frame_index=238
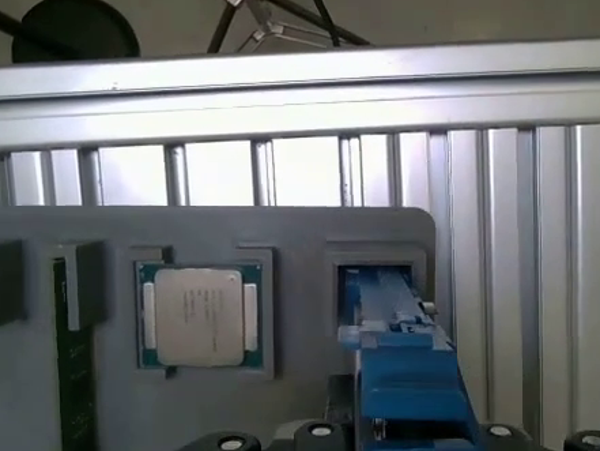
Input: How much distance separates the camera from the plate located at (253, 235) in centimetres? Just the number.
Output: 24.2
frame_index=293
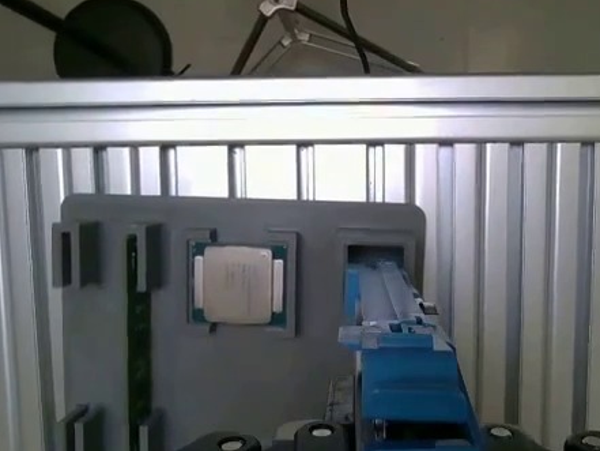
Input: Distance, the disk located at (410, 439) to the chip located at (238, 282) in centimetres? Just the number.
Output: 19.7
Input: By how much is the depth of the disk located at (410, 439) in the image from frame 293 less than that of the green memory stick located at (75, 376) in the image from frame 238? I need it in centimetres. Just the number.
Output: 13.2
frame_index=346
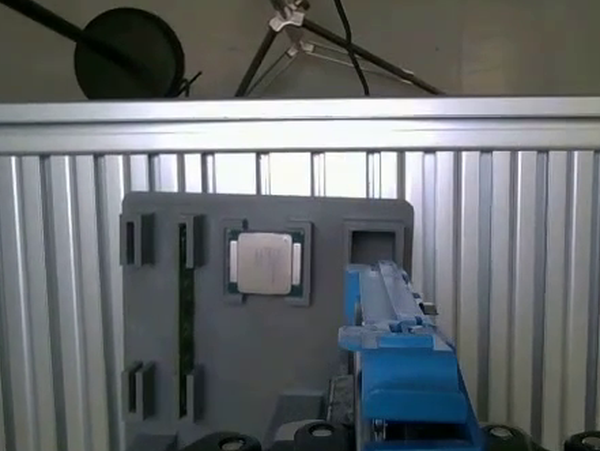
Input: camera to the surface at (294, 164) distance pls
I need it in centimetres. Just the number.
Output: 38.7
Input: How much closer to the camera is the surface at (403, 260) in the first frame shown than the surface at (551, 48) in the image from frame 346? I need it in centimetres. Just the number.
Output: 90.4
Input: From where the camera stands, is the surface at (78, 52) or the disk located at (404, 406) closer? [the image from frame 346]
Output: disk located at (404, 406)
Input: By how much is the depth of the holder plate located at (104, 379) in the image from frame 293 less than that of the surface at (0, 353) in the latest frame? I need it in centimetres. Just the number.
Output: 9.4
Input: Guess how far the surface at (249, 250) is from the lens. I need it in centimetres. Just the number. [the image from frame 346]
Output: 37.3
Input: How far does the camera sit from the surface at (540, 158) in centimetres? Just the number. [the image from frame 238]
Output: 23.7
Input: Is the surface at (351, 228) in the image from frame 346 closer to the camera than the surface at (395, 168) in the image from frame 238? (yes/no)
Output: no
